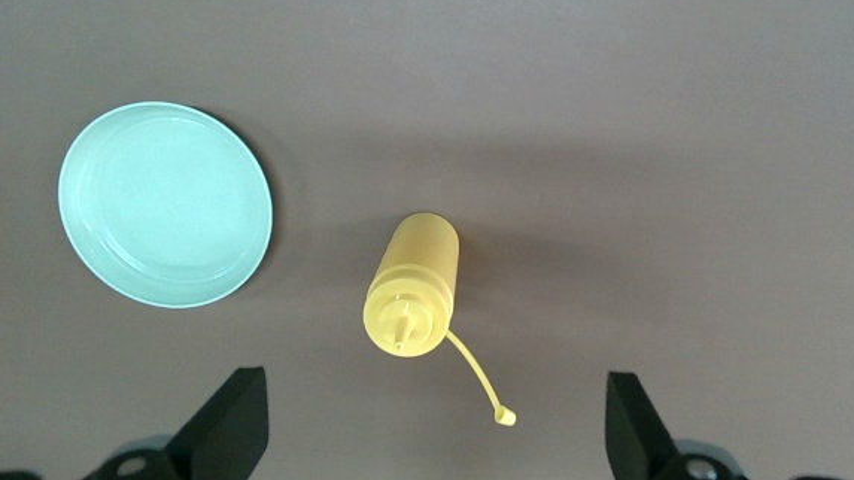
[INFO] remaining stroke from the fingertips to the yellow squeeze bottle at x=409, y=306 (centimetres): 23.0
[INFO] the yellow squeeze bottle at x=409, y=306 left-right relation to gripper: left
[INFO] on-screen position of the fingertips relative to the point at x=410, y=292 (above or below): below
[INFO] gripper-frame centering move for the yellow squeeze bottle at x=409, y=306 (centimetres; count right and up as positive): [-3.7, -5.8]
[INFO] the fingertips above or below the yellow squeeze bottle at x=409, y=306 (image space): below
